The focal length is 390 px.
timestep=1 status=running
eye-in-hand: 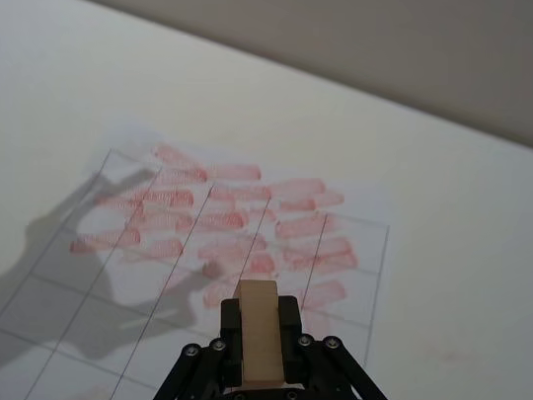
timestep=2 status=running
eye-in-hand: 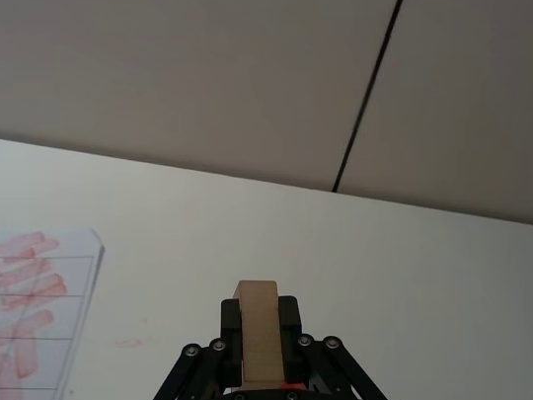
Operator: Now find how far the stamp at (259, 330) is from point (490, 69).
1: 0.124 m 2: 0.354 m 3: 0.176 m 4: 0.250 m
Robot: 4
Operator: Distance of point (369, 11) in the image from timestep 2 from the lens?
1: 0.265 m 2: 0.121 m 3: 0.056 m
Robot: 1
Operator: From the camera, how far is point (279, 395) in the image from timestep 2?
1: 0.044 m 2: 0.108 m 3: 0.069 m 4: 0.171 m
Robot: 2
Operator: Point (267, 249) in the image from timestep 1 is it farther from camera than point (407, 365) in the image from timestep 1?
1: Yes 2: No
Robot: 1
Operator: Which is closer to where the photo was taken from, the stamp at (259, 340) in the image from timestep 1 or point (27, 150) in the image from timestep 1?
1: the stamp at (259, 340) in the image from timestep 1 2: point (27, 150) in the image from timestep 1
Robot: 1
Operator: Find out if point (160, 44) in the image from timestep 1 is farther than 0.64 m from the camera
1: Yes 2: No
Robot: 2
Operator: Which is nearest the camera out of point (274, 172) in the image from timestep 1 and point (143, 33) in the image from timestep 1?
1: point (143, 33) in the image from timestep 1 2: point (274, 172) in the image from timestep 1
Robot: 2
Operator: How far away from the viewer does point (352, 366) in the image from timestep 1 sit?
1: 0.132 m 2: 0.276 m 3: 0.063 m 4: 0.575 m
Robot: 1
